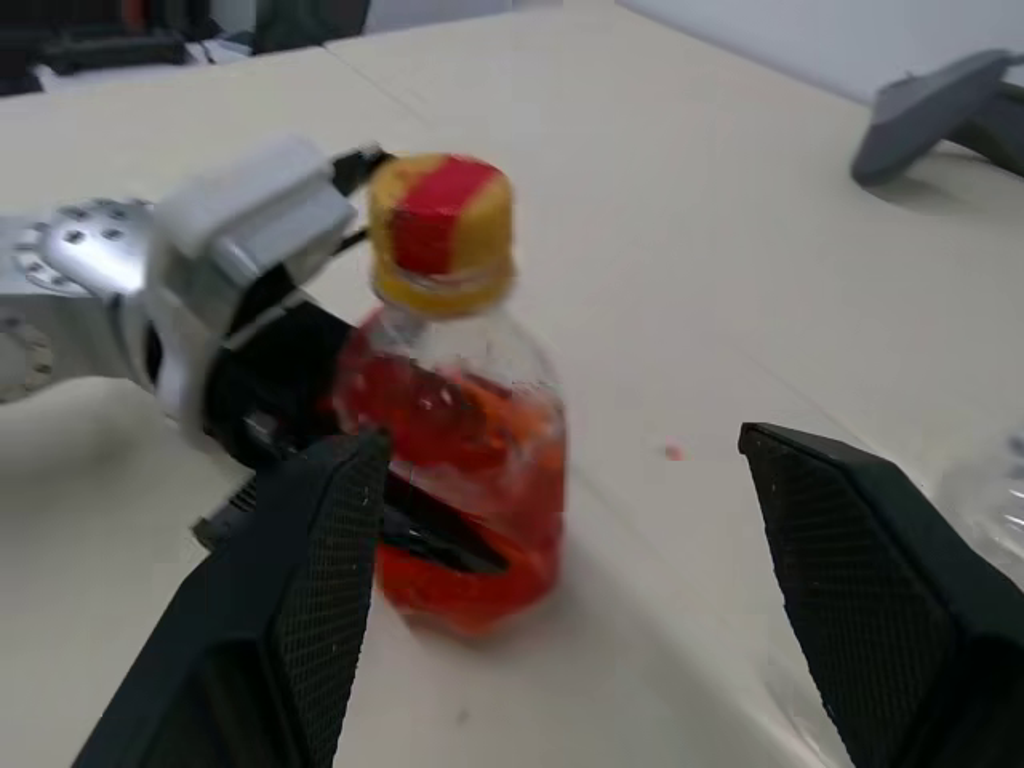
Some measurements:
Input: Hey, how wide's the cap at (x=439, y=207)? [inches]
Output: Approximately 1.2 in
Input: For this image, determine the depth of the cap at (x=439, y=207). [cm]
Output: Approximately 12.5 cm
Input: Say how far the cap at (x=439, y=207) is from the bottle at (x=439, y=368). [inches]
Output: Approximately 1.7 in
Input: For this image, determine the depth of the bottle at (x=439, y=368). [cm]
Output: Approximately 15.3 cm
